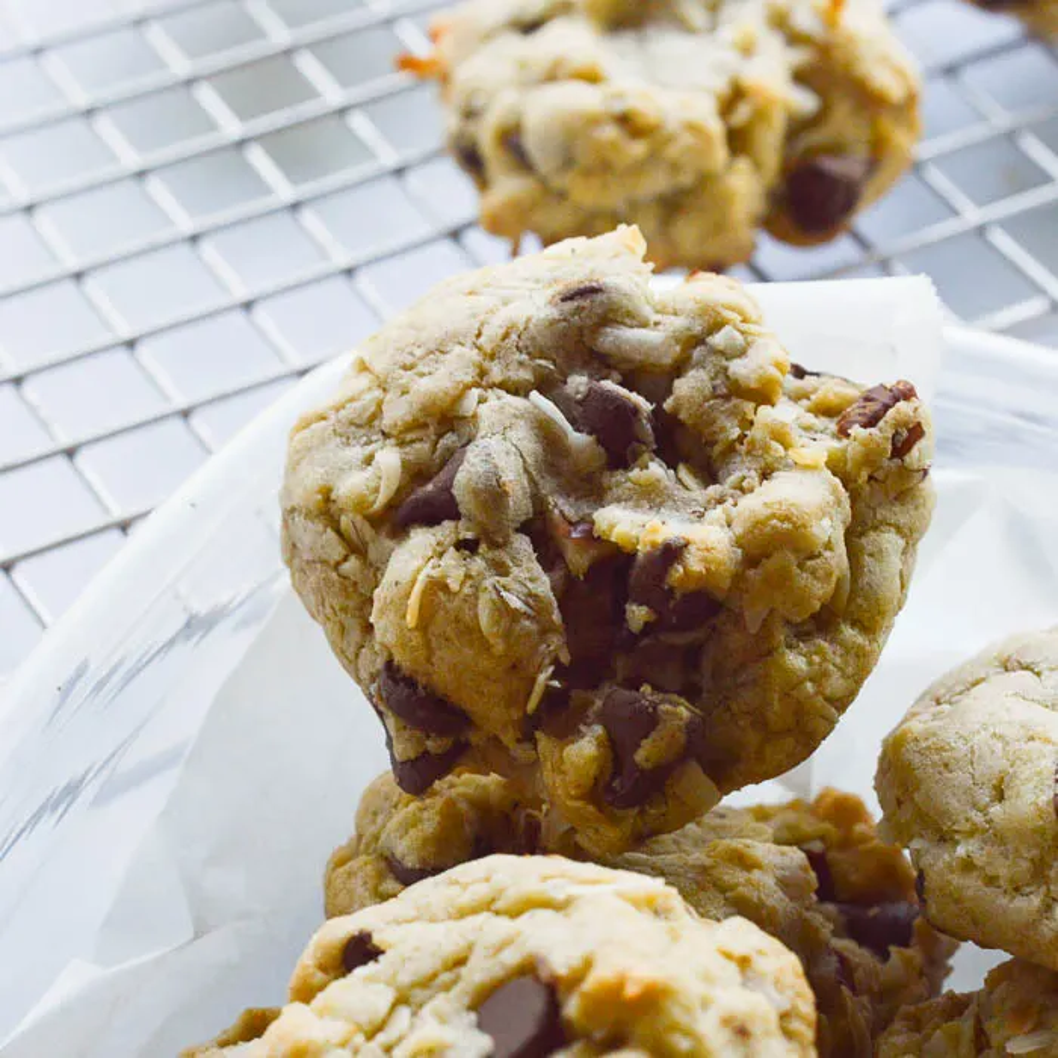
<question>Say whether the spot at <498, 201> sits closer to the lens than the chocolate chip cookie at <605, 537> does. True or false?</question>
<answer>False</answer>
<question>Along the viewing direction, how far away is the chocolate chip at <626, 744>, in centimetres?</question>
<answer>24.3</answer>
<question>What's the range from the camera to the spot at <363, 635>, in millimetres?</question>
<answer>256</answer>
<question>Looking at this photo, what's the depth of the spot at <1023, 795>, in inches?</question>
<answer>9.7</answer>
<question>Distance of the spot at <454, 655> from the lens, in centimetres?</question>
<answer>24.5</answer>
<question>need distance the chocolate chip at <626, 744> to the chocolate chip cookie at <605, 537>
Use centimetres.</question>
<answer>2.0</answer>
